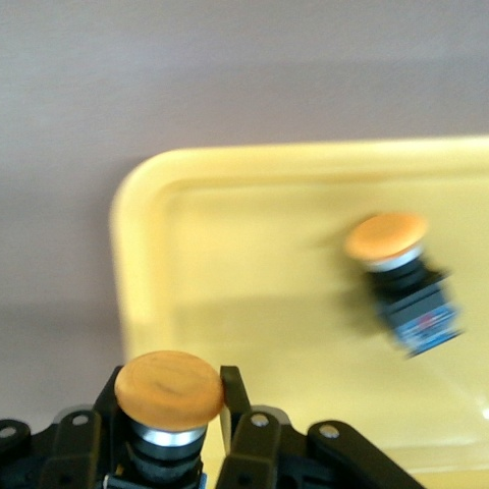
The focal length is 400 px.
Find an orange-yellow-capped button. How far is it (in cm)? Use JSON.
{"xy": [168, 391], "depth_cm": 13.3}
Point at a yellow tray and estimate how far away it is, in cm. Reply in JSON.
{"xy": [236, 275], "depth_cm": 23.7}
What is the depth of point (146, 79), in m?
0.206
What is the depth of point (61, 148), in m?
0.214
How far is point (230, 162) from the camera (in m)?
0.197
